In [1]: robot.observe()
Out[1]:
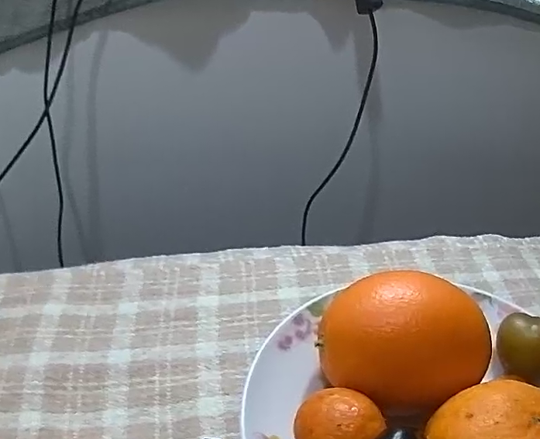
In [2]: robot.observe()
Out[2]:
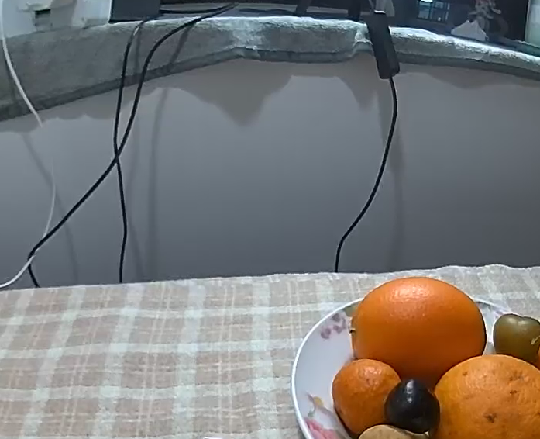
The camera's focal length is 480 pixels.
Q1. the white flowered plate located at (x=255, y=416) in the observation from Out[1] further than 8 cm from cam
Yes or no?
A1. Yes.

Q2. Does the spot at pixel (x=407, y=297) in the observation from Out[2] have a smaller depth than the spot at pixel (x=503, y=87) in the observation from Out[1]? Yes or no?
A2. Yes.

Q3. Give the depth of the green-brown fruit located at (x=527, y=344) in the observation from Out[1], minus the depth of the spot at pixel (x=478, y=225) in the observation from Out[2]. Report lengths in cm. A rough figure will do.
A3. -36 cm.

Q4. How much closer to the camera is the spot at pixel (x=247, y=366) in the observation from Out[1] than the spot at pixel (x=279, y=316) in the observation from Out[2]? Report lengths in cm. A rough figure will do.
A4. 10 cm.

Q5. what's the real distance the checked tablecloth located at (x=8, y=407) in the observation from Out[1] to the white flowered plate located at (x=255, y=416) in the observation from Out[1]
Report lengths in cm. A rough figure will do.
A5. 14 cm.

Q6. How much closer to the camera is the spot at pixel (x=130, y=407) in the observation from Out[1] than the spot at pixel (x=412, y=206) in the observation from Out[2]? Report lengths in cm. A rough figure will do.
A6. 32 cm.

